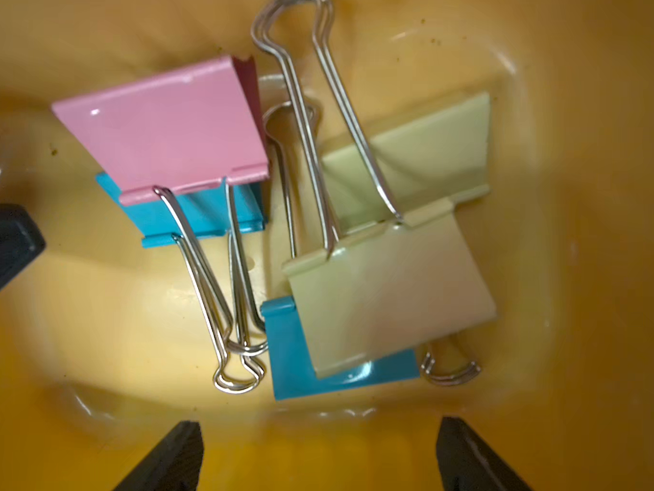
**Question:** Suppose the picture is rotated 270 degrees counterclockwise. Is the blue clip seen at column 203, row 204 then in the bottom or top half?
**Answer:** top

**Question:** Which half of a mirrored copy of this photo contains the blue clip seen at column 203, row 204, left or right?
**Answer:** right

